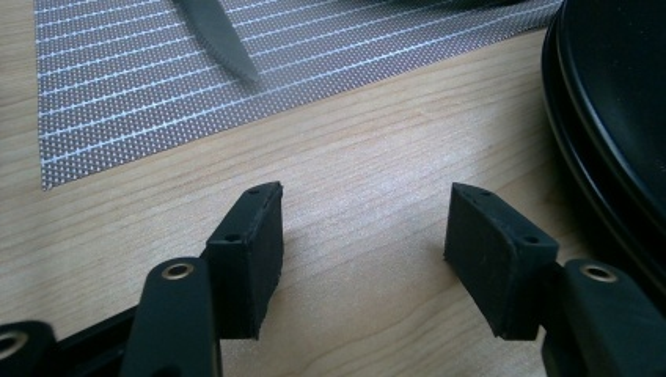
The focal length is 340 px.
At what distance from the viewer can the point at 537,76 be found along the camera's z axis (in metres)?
0.150

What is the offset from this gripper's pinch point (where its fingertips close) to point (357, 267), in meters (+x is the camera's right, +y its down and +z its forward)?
(-0.003, 0.018, -0.007)

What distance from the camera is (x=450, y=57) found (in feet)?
0.511

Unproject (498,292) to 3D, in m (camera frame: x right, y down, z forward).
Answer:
(0.035, 0.022, 0.071)

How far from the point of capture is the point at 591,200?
0.303 ft

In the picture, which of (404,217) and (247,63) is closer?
(404,217)

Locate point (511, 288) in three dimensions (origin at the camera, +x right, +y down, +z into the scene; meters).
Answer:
(0.035, 0.020, 0.067)

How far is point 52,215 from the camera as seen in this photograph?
0.367ft

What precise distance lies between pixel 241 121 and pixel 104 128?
0.053 meters

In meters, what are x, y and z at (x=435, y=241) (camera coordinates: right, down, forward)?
(0.033, 0.017, 0.110)

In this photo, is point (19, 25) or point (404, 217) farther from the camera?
point (19, 25)

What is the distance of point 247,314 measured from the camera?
0.069m

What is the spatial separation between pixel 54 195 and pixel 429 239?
0.419 feet

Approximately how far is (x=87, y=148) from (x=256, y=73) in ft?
0.235

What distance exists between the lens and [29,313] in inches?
3.79

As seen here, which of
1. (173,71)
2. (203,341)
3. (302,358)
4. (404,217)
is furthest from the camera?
(173,71)

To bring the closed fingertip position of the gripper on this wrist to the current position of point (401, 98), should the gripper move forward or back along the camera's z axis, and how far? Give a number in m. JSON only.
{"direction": "forward", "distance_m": 0.029}

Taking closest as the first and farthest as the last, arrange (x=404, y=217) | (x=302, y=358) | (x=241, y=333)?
1. (x=241, y=333)
2. (x=302, y=358)
3. (x=404, y=217)

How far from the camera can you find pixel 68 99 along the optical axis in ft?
0.454

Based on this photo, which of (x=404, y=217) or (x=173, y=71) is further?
(x=173, y=71)

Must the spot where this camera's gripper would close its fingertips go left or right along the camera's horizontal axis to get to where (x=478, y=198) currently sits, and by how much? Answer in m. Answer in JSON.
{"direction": "right", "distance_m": 0.025}

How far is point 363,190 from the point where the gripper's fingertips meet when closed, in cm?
0.9

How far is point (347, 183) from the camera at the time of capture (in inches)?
4.74

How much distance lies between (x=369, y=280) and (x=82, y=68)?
15.2cm

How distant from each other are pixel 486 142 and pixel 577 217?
1.58 inches

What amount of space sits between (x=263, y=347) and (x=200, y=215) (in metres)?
0.047

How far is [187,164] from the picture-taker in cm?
12.3
